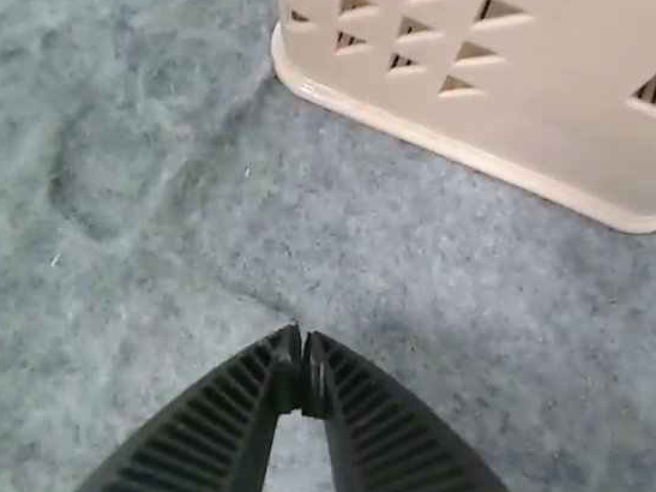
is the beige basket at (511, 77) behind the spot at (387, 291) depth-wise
No.
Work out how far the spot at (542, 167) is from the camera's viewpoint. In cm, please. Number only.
16.0
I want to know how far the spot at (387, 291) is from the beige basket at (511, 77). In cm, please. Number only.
6.9
